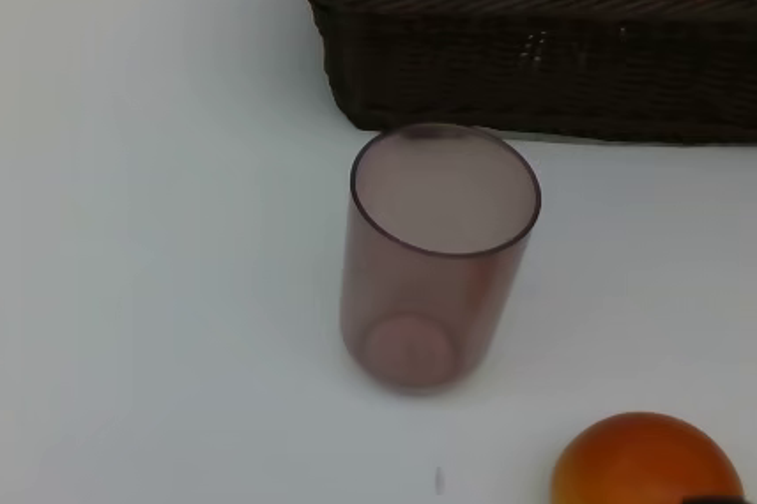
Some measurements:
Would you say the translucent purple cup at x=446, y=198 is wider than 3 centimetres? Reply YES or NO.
YES
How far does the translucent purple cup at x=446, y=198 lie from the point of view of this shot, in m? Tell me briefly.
From the viewpoint of this photo, the translucent purple cup at x=446, y=198 is 0.435 metres away.
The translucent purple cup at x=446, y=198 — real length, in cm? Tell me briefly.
The object referred to as the translucent purple cup at x=446, y=198 is roughly 10.9 centimetres long.
